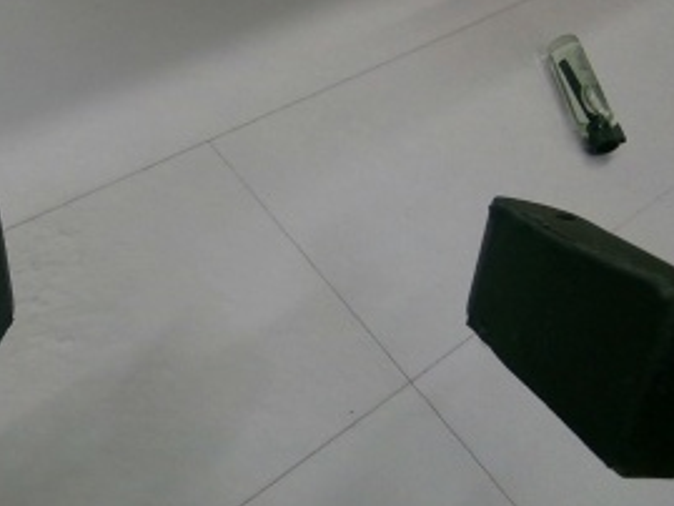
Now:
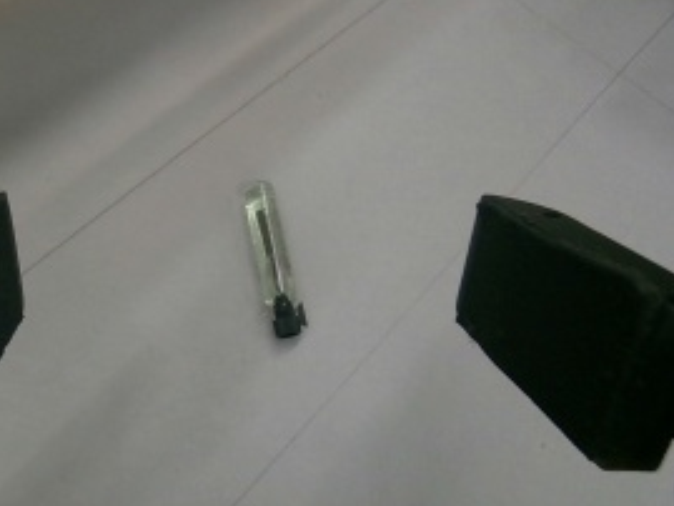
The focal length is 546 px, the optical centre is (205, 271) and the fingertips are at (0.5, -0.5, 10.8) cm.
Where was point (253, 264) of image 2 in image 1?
[559, 98]
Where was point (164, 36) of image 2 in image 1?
out of view
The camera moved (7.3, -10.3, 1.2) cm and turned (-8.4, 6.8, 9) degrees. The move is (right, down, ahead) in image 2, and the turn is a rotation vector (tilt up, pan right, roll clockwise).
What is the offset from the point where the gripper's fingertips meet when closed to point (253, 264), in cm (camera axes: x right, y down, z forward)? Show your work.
Match in image 1: (559, 98)
Lens distortion: small
With the camera's turn undone = (559, 98) rotated by (8.4, -6.8, -9) degrees = (456, -30)
Shift in y = -30 - 264 = -294 px
Pixels from centre = -30 - 271 = -301 px
Depth = (focal length * move down - pixels from centre * move ahead) / shift = (546 * (-10.3) - (-301) * 1.2) / (-294) = (-5623.8 - (-361.2)) / (-294) = -5262.6 / (-294) = 17.9 cm
Right of the camera = (x - centre x) * depth / focal length = (253 - 205) * 17.9 / 546 = 1.6 cm
Down from the camera = (y - centre y) * depth / focal length = (264 - 271) * 17.9 / 546 = -0.2 cm
Offset = (right, down, depth) - fingertips = (1.6, -0.2, 17.9) - (0.5, -0.5, 10.8) = (1.1, 0.3, 7.1) cm
Would the fingertips close on that exact spot? no
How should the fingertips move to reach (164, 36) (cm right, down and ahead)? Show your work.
Match in image 1: out of view, so can't triangulate
Estimated depth ~ 21.0 cm
Right of the camera = (x - centre x) * depth / focal length = (164 - 205) * 21.0 / 546 = -1.6 cm
Down from the camera = (y - centre y) * depth / focal length = (36 - 271) * 21.0 / 546 = -9.0 cm
Offset = (right, down, depth) - fingertips = (-1.6, -9.0, 21.0) - (0.5, -0.5, 10.8) = (-2.1, -8.5, 10.2) cm
Would the fingertips close on that exact spot? no
